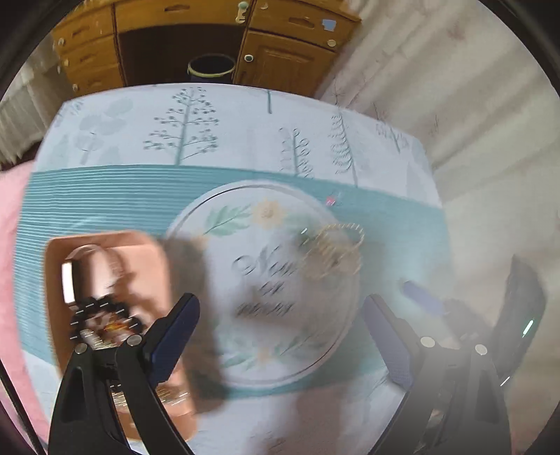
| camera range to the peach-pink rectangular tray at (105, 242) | 13.7 centimetres |
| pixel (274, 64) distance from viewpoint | 61.5 centimetres |
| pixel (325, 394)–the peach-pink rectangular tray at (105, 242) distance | 26.1 centimetres |
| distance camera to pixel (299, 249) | 21.2 centimetres |
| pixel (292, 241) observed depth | 21.2 centimetres |
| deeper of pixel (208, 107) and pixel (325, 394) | Pixel (208, 107) |
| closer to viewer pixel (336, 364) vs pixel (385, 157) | Pixel (336, 364) |
